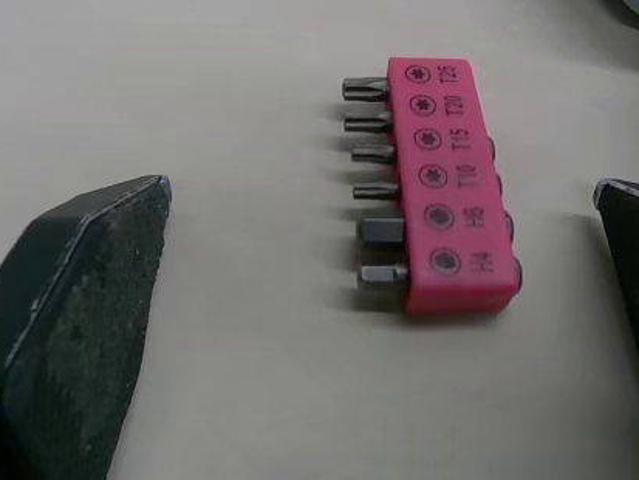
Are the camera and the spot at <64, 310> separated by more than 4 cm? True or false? True
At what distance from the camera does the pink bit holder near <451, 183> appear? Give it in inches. 3.6 in
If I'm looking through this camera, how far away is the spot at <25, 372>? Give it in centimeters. 6.0 cm
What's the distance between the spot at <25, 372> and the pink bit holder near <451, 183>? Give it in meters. 0.061 m
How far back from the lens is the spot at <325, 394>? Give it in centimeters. 8.8 cm
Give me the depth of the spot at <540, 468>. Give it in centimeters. 8.2 cm
